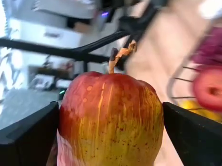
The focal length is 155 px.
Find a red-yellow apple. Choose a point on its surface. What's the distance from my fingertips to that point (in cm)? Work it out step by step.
Where the fingertips would meet: pixel (113, 107), depth ≈ 10.9 cm
Red-yellow apple: pixel (108, 119), depth ≈ 8.2 cm
Ahead = object depth − fingertip depth = 8.2 − 10.9 = -2.7 cm
Right of the fingertips ≈ -0.5 cm
Down from the fingertips ≈ 0.2 cm
Distance = √(ahead² + right² + down²) = √((-2.7)² + (-0.5)² + 0.2²) = 2.8 cm
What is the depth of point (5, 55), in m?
4.299
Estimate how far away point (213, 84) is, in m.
0.225
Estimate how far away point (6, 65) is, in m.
4.294
